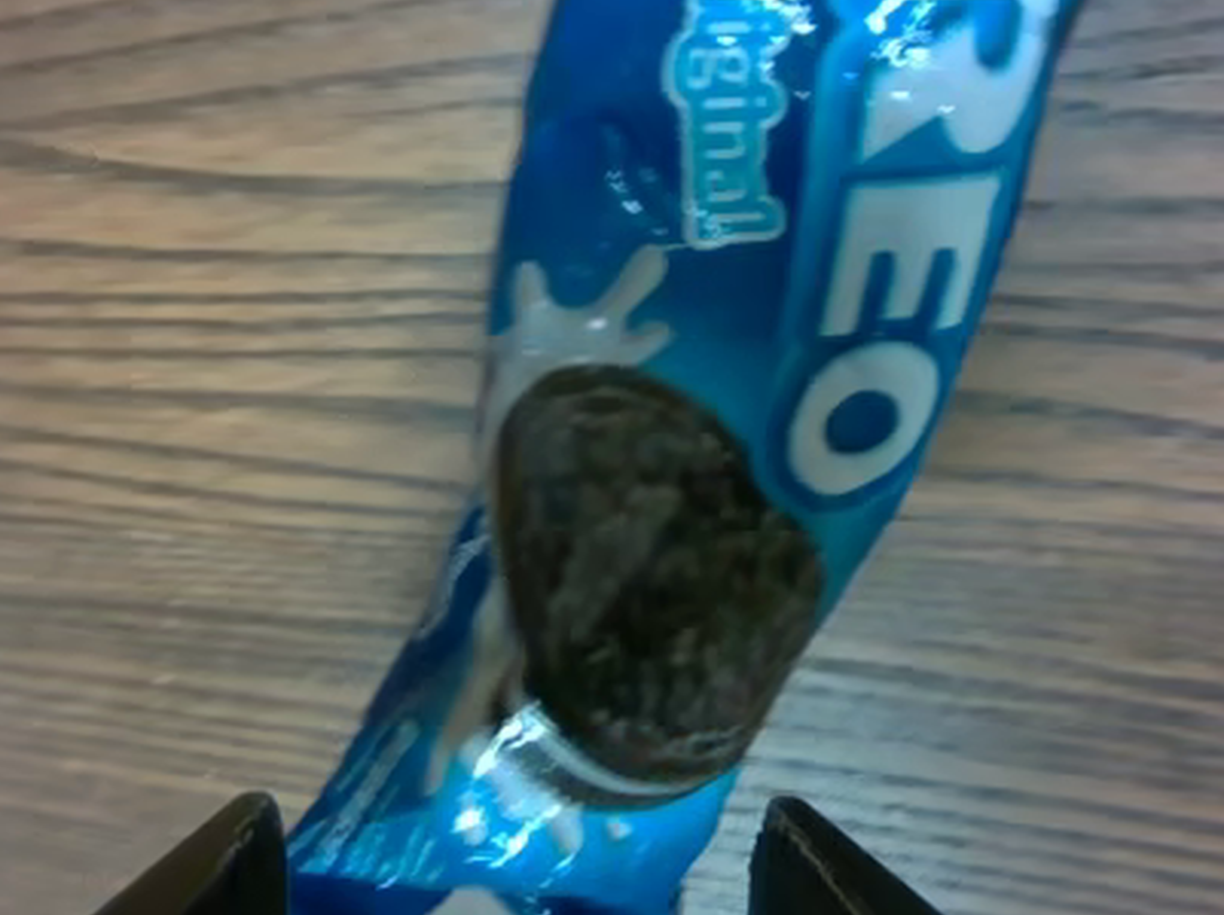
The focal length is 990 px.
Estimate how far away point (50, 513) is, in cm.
16.2
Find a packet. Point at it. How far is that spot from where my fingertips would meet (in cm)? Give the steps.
Where the fingertips would meet: at (510, 853), depth ≈ 9.5 cm
Packet: at (789, 93), depth ≈ 8.8 cm
Ahead = object depth - fingertip depth = 8.8 - 9.5 = -0.7 cm
Right of the fingertips ≈ 2.5 cm
Down from the fingertips ≈ -7.0 cm
Distance = sqrt(ahead^2 + right^2 + down^2) = sqrt((-0.7)^2 + 2.5^2 + (-7.0)^2) = 7.5 cm
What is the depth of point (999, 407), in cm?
12.4
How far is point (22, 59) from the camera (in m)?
0.143
